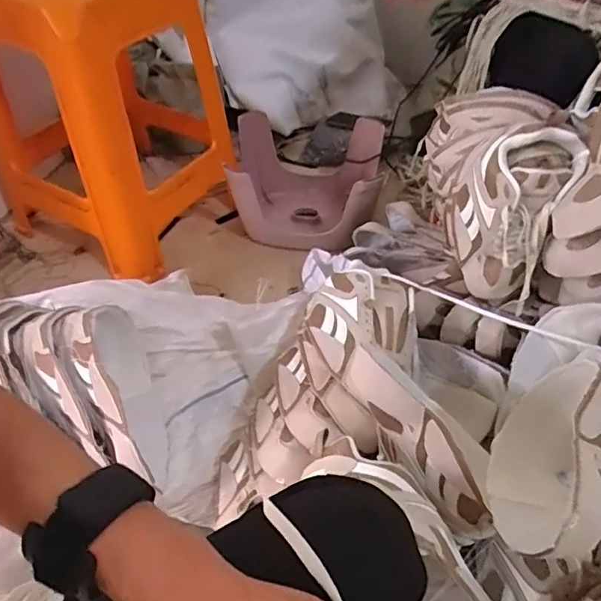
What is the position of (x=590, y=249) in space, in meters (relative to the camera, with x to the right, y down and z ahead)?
(0.357, -0.062, 0.648)

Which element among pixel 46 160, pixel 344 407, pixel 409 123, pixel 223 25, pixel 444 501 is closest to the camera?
pixel 444 501

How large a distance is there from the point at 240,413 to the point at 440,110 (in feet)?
1.793

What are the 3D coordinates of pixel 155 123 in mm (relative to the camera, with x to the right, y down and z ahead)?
(-311, -378, 1174)

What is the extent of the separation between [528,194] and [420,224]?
0.305m

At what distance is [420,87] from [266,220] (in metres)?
0.482

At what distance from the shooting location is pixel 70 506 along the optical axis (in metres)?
0.213

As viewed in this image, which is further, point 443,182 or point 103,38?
point 103,38

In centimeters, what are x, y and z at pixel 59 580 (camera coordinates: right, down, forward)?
(-10.3, 12.0, 22.2)

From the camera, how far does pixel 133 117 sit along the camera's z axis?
1146mm

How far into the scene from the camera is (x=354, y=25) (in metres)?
1.449

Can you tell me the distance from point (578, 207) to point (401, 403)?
0.344m

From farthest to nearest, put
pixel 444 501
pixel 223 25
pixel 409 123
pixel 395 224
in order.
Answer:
1. pixel 223 25
2. pixel 409 123
3. pixel 395 224
4. pixel 444 501

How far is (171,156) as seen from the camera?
1.218 metres

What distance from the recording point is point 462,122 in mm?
765

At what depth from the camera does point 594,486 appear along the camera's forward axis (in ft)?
1.224

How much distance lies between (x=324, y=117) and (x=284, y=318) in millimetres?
829

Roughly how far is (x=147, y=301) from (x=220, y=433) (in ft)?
0.718

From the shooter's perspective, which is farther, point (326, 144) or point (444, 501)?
point (326, 144)

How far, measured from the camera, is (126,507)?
0.228 metres

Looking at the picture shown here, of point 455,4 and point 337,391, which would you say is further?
point 455,4

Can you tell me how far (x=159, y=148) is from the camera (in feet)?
3.952

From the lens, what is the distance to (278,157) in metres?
1.307
